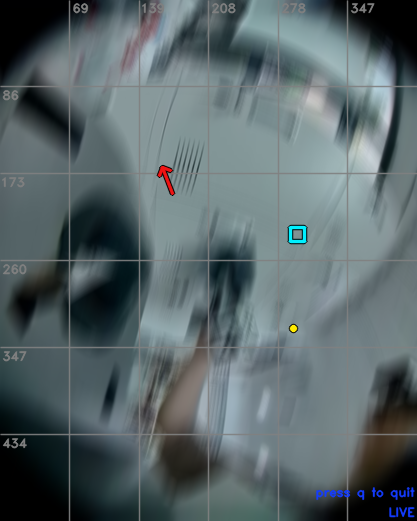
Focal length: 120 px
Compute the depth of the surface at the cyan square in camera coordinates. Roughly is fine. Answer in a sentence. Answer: The depth at the surface at the cyan square is 12 in.
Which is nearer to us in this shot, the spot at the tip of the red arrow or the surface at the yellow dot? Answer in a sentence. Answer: For the spot at the tip of the red arrow versus the surface at the yellow dot, closer to the camera is the spot at the tip of the red arrow.
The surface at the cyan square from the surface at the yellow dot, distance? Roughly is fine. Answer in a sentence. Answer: Between the surface at the cyan square and the surface at the yellow dot, the distance is 25 in.
